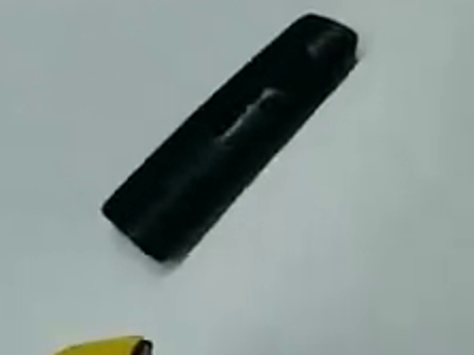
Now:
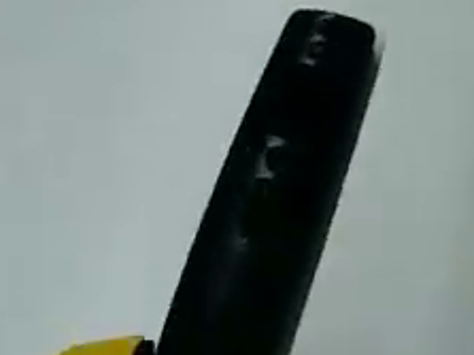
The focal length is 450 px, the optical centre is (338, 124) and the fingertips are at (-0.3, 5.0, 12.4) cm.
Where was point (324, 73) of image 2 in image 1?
[314, 56]
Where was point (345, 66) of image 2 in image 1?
[331, 56]
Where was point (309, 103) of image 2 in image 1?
[296, 72]
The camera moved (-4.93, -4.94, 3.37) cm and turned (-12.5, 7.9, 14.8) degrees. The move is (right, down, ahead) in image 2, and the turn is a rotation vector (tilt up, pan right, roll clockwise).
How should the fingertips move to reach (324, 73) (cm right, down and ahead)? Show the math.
Same point in image 1: (314, 56)
Lens distortion: small
With the camera's turn undone = (314, 56) rotated by (12.5, -7.9, -14.8) degrees = (217, -33)
Parallax in x = 217 - 324 = -107 px
Pixels from centre = 217 - 338 = -121 px
Depth = (focal length * move right - pixels from centre * move ahead) / parallax = (450 * (-4.93) - (-121) * 3.37) / (-107) = (-2218.5 - (-407.77)) / (-107) = -1810.73 / (-107) = 16.9 cm
Right of the camera = (x - centre x) * depth / focal length = (324 - 338) * 16.9 / 450 = -0.5 cm
Down from the camera = (y - centre y) * depth / focal length = (73 - 124) * 16.9 / 450 = -1.9 cm
Offset = (right, down, depth) - fingertips = (-0.5, -1.9, 16.9) - (-0.3, 5.0, 12.4) = (-0.2, -6.9, 4.5) cm
Would closing now pinch that exact spot? no
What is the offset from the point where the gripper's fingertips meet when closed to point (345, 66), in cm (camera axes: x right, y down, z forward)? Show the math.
Same point in image 1: (331, 56)
Lens distortion: small
With the camera's turn undone = (331, 56) rotated by (12.5, -7.9, -14.8) degrees = (235, -38)
Parallax in x = 235 - 345 = -110 px
Pixels from centre = 235 - 338 = -103 px
Depth = (focal length * move right - pixels from centre * move ahead) / parallax = (450 * (-4.93) - (-103) * 3.37) / (-110) = (-2218.5 - (-347.11)) / (-110) = -1871.39 / (-110) = 17.0 cm
Right of the camera = (x - centre x) * depth / focal length = (345 - 338) * 17.0 / 450 = 0.3 cm
Down from the camera = (y - centre y) * depth / focal length = (66 - 124) * 17.0 / 450 = -2.2 cm
Offset = (right, down, depth) - fingertips = (0.3, -2.2, 17.0) - (-0.3, 5.0, 12.4) = (0.6, -7.2, 4.6) cm
Would closing now pinch that exact spot? no
